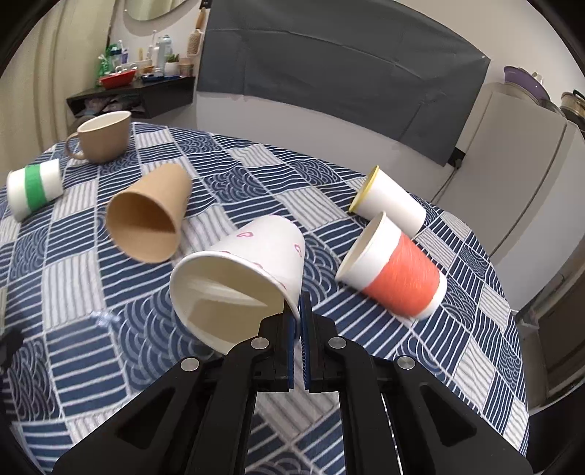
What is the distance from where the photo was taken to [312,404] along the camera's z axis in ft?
0.41

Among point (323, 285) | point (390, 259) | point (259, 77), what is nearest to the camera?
point (390, 259)

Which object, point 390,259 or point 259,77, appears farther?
point 259,77

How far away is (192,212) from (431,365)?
291mm

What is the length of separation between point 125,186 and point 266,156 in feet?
0.77

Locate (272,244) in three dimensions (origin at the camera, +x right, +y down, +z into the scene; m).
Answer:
(-0.010, 0.001, 0.118)

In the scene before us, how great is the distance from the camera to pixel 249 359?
6.7 cm

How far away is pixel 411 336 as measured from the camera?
0.588ft

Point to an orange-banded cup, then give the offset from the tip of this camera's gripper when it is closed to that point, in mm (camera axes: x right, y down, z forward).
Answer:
[395,270], offset (80, -15, 33)

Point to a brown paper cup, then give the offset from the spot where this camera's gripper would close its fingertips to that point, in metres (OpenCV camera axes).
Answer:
(150, 219), offset (-0.142, -0.060, 0.062)

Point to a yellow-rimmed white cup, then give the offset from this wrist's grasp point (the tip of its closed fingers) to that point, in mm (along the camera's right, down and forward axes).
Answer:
[387,201], offset (114, -87, 122)

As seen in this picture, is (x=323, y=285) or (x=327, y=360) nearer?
(x=327, y=360)

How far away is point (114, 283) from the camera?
0.14 m

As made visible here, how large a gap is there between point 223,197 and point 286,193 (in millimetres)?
84

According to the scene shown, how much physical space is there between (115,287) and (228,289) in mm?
109

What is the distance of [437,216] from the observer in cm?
37.7

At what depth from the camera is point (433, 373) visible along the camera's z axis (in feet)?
0.50

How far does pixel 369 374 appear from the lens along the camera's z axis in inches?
2.30

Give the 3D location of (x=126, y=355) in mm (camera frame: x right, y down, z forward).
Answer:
(-116, 79, 111)

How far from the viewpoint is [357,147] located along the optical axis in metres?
0.84
